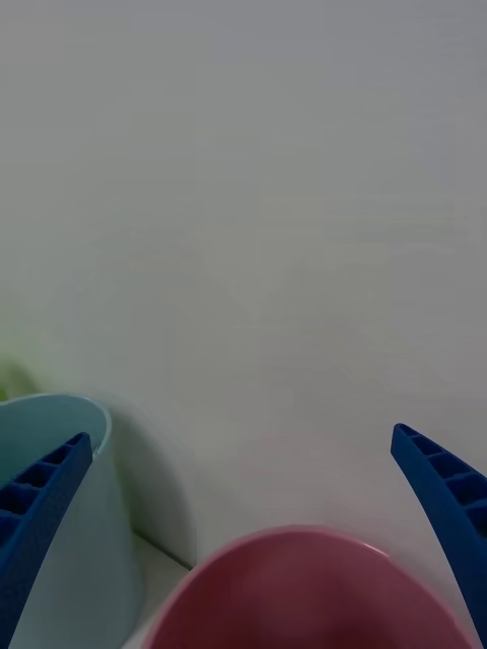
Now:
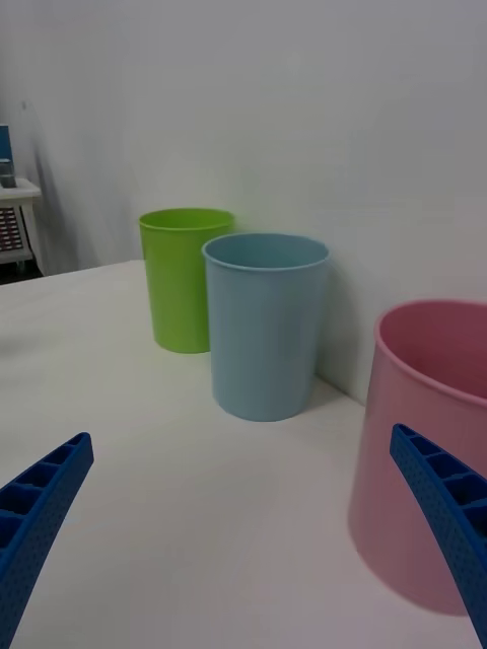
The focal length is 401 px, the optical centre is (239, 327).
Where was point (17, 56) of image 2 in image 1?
out of view
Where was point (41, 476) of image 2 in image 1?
on the gripper
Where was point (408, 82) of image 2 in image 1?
[140, 205]
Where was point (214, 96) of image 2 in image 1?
out of view
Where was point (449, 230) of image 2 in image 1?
[245, 396]
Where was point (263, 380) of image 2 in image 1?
[52, 636]
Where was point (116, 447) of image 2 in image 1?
out of view
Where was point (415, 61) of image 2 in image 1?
[140, 178]
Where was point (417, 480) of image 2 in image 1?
on the gripper
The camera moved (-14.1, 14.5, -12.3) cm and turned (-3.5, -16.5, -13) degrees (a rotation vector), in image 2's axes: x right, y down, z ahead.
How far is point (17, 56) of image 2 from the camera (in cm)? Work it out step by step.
In image 1: out of view, so can't triangulate
Estimated depth ≈ 187.4 cm
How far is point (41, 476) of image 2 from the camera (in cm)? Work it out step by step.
In image 1: it moves with the camera, so can't triangulate
Estimated depth ≈ 11.7 cm
